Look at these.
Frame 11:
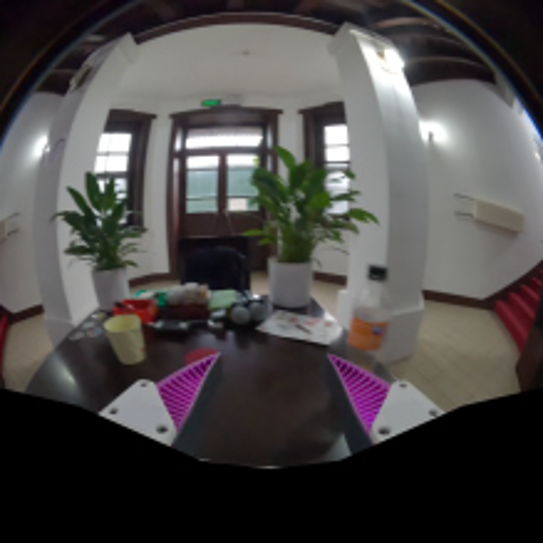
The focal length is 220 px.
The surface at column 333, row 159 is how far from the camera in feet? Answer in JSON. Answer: {"estimate_ft": 10.4}
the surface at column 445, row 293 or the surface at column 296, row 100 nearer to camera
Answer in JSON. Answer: {"estimate": "surface at column 445, row 293"}
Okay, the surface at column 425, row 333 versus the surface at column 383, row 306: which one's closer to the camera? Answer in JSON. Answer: {"estimate": "surface at column 383, row 306"}
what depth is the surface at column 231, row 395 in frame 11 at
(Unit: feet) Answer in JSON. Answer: {"estimate_ft": 1.2}
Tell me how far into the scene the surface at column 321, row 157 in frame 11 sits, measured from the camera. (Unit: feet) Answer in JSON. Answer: {"estimate_ft": 10.6}
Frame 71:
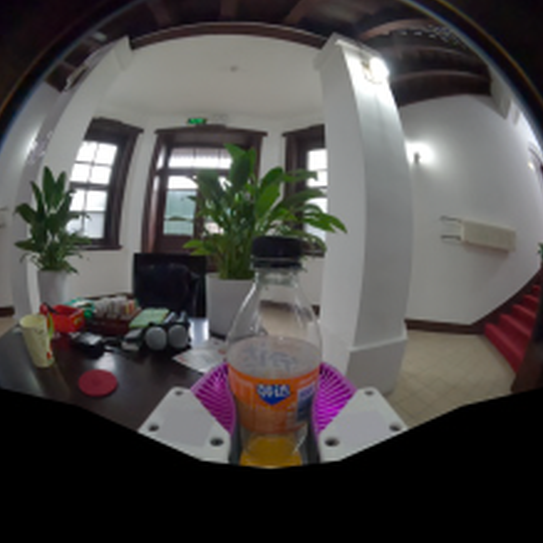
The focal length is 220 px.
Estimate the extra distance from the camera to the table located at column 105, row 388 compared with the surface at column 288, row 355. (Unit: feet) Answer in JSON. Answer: {"estimate_ft": 0.5}
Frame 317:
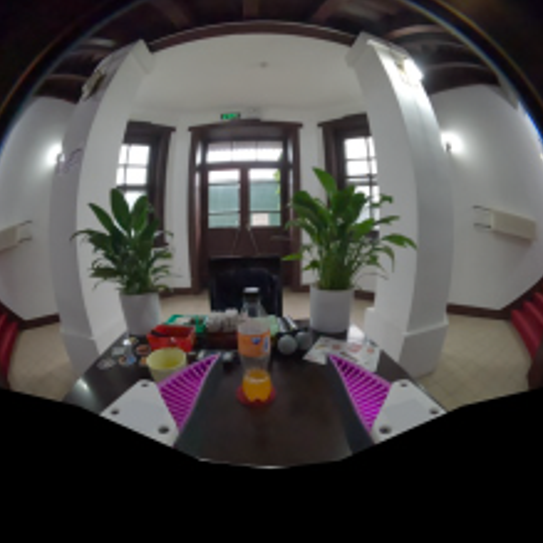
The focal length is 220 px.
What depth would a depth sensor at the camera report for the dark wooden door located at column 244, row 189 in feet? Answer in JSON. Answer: {"estimate_ft": 11.9}
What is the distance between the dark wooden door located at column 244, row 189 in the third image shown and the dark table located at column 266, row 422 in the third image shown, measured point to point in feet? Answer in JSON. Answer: {"estimate_ft": 12.3}
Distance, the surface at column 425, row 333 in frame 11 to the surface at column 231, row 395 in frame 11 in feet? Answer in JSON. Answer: {"estimate_ft": 7.1}
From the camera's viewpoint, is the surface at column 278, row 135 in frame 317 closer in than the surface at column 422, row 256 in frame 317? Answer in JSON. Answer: {"estimate": false}
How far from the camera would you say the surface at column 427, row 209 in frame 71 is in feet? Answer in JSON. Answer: {"estimate_ft": 7.3}
